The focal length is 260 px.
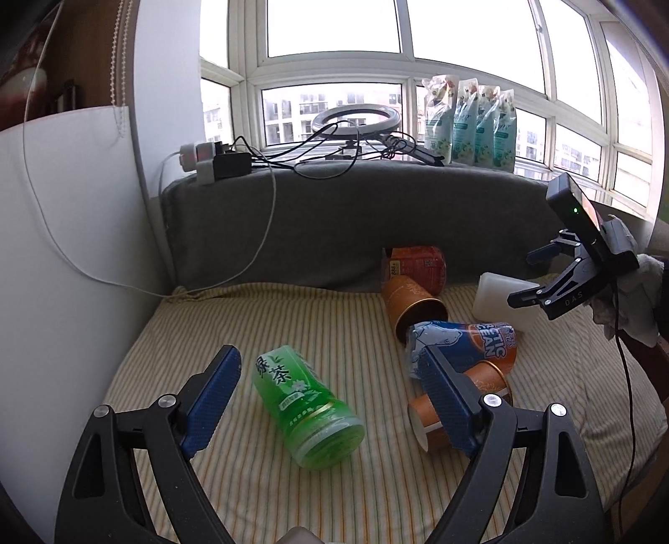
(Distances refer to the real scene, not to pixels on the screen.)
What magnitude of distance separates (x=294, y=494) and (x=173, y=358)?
24.4 centimetres

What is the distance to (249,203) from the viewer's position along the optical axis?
0.385m

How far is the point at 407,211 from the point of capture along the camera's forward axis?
39.0 cm

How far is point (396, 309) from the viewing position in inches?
11.88

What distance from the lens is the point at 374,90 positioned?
916 mm

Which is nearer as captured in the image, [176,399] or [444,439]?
[176,399]

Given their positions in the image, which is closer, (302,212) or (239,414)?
(239,414)

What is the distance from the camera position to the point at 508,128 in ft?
1.451

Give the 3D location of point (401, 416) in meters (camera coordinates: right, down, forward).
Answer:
(0.072, 0.141, 0.229)

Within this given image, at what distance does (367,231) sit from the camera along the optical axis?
40.4 cm

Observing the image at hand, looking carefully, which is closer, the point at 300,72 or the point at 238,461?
the point at 238,461

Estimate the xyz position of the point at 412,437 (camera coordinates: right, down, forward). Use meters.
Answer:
(0.080, 0.154, 0.206)

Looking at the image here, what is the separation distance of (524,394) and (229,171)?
53.1 cm

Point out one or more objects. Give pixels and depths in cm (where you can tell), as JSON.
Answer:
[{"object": "green bottle", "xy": [305, 406], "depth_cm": 18.7}, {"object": "ring light", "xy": [356, 121]}, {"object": "white cup", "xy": [498, 301], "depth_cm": 29.5}]

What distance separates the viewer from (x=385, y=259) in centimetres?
38.9

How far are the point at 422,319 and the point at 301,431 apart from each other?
0.655 ft

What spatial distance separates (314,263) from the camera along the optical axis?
43.0 centimetres

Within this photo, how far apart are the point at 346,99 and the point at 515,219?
92.8cm
